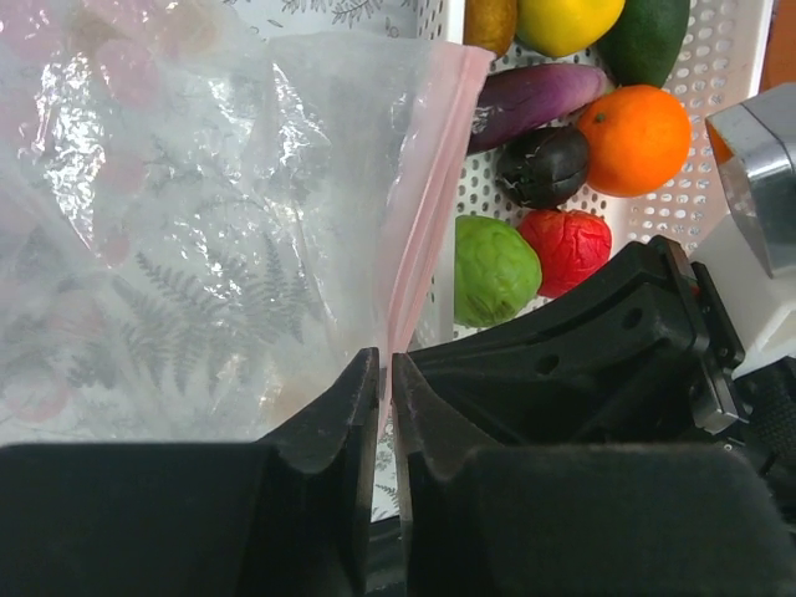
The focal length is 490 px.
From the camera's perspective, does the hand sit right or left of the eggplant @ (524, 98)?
left
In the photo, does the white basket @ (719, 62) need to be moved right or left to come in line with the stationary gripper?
left
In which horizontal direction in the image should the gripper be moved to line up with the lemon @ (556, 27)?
right
